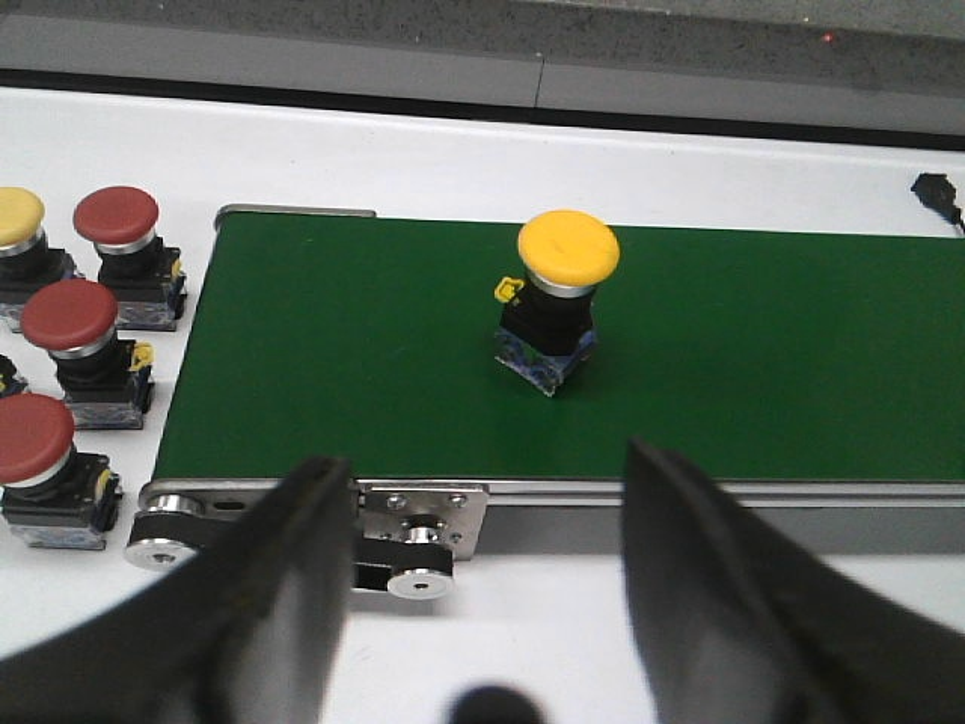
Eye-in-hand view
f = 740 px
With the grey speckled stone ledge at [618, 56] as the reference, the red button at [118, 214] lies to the left in the picture.
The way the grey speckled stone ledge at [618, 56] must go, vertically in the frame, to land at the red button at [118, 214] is down.
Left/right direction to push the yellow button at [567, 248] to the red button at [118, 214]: left.
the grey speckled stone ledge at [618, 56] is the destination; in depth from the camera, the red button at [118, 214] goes farther
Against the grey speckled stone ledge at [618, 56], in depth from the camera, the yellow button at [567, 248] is closer.
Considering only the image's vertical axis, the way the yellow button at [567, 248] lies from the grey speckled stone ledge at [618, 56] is down.
